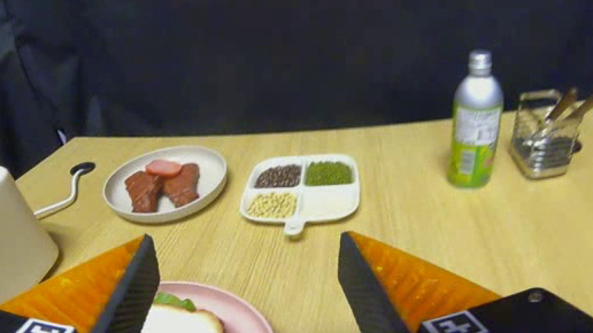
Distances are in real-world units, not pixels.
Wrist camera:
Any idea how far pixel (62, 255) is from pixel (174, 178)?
22.3 cm or so.
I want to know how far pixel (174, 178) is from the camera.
It's roughly 57.0 cm from the lens.
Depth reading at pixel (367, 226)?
It's about 45.3 cm away.
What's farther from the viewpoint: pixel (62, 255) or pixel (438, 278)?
Farther: pixel (62, 255)
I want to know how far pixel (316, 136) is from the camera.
Maybe 69.2 cm.
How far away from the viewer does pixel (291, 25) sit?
Pixel (291, 25) sits about 67.4 cm away.
